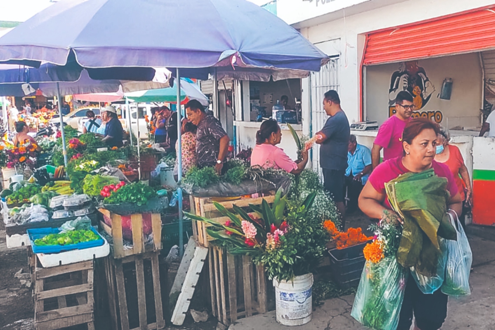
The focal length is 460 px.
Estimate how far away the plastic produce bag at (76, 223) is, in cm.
402.7
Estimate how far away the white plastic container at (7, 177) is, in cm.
710.5
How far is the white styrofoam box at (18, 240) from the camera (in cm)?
394.9
